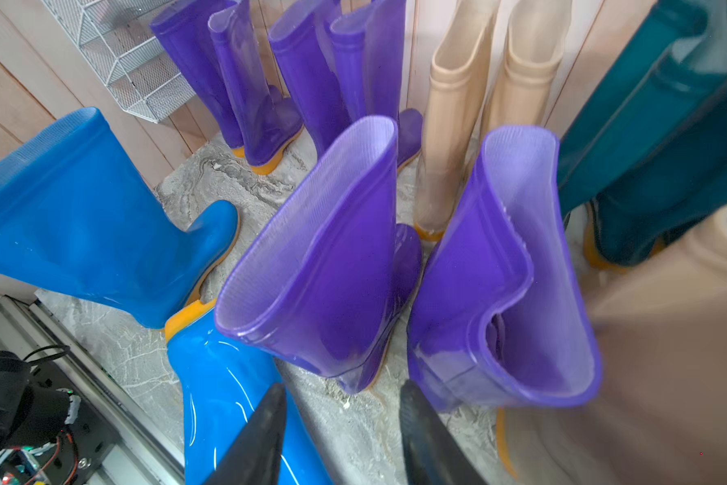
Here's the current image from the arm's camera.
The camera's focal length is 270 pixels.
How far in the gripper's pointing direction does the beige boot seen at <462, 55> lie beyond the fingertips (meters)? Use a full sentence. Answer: The fingertips would draw level with the beige boot seen at <462, 55> after a forward move of 0.254 m.
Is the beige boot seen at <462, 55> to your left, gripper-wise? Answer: Nope.
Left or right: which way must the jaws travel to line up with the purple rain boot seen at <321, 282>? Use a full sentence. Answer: Aligning the TCP with the purple rain boot seen at <321, 282> requires a shift to the left.
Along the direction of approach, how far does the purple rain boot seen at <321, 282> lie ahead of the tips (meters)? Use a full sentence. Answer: Along the tool axis, the purple rain boot seen at <321, 282> sits beyond the tool tip by 0.074 m.
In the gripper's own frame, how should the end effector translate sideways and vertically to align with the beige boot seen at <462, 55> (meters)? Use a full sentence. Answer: The in-plane displacement from the gripper axis to the beige boot seen at <462, 55> amounts to 0.113 m to the right and 0.121 m up.
